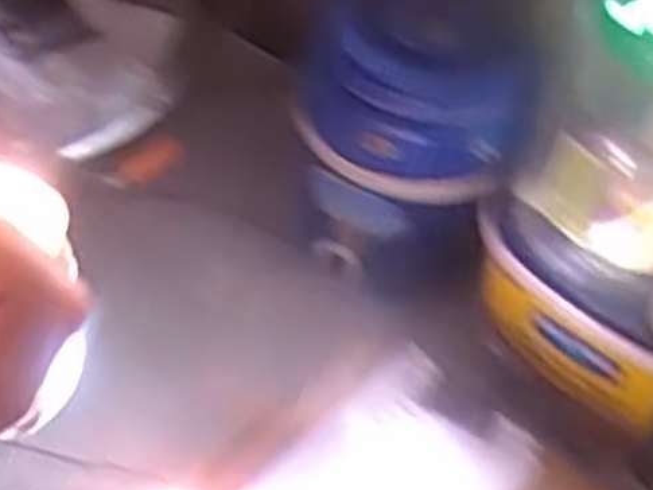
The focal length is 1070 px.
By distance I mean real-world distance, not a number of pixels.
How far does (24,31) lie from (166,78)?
133 millimetres

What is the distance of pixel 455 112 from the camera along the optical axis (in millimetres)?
728

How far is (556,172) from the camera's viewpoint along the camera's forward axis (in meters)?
0.654

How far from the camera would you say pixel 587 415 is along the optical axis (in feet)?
2.503

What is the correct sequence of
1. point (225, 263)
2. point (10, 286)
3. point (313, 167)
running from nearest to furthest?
point (10, 286), point (313, 167), point (225, 263)

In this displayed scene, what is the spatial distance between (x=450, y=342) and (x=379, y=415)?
0.342 ft

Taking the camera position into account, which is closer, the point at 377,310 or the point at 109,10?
the point at 377,310

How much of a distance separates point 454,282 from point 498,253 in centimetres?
19.8

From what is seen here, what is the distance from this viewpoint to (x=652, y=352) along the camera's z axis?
2.199ft

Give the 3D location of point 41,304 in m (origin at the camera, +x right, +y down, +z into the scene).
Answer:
(-0.061, 0.013, 0.228)

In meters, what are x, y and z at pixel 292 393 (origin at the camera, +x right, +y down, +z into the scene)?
(-0.024, 0.108, 0.780)

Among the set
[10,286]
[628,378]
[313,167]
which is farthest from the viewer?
[313,167]

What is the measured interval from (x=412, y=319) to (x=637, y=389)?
0.186 metres

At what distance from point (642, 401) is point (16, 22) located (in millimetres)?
629

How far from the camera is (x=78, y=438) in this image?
0.790 metres

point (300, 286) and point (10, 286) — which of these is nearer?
point (10, 286)

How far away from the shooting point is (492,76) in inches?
29.16

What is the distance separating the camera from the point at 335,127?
29.92 inches

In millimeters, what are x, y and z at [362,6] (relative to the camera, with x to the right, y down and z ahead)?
(28, -184, 817)

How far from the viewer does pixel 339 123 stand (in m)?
0.757

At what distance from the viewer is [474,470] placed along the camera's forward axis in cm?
69.5

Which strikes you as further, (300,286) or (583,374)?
(300,286)

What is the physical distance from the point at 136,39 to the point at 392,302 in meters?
0.343
